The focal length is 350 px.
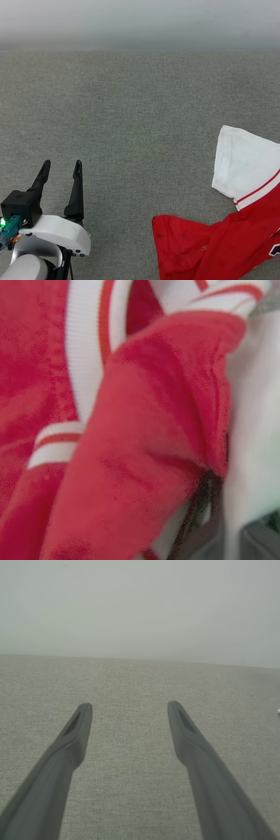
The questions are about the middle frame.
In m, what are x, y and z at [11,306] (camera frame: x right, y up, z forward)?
(-0.036, 0.032, 0.115)

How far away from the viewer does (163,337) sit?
0.087 m

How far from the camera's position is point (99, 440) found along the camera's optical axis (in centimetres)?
8.3

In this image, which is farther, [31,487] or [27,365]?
[27,365]

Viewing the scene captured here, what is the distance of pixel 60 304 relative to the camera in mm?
109

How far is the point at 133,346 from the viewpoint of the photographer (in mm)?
90

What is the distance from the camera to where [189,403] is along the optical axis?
0.089 meters

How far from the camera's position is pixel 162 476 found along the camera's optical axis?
0.081m

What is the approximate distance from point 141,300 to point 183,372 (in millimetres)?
35

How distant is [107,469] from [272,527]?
40 millimetres

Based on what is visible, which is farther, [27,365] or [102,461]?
[27,365]

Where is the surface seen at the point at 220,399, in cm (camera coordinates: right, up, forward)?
(1.9, 0.5, 8.4)

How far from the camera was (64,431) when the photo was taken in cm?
9.8

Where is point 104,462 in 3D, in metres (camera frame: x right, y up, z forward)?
(-0.007, -0.009, 0.080)

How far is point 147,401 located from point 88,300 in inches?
1.48

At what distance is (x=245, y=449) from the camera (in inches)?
3.25

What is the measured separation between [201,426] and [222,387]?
0.012 m

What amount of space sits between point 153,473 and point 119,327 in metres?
0.043

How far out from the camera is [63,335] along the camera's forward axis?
108 millimetres
